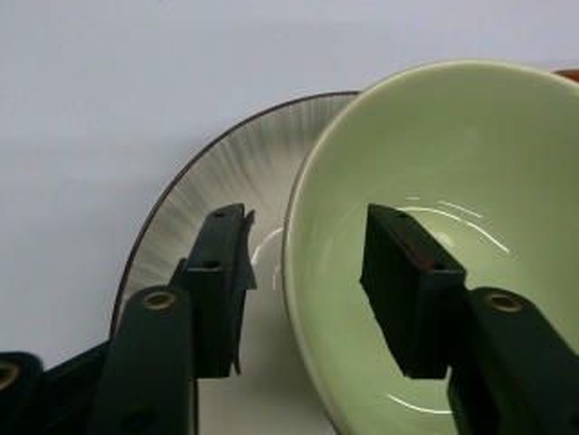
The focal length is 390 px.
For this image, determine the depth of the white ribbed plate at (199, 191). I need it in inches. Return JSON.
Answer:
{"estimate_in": 5.4}
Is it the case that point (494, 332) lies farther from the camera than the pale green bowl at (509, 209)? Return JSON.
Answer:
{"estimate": false}
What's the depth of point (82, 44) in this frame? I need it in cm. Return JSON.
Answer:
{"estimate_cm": 17.6}
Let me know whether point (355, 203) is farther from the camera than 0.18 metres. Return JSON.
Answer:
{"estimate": false}
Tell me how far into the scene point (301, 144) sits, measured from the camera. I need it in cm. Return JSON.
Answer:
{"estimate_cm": 15.8}
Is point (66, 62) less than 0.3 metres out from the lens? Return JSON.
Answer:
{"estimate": true}
